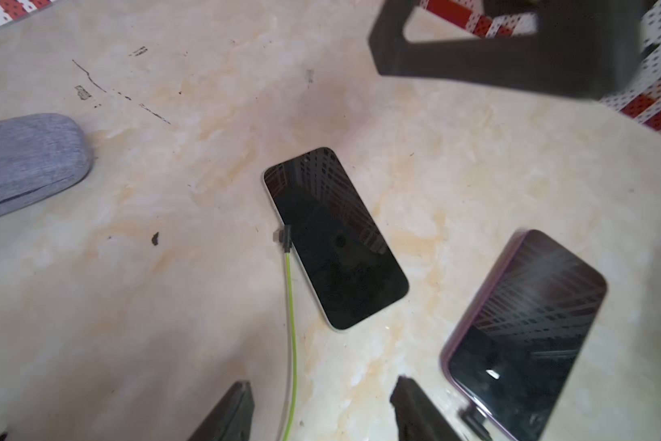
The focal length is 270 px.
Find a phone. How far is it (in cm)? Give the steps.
Pixel: (353, 270)
Edge pixels: (295, 157), (373, 313)
Apparent size = sqrt((373 - 295)**2 + (313 - 157)**2) = 174 px
True size ~ 14.4 cm
Distance = focal length * true size / apparent size = 270 * 14.4 / 174 = 22.3 cm
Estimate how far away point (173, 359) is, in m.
0.190
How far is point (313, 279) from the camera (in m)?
0.211
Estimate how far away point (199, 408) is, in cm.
18.0
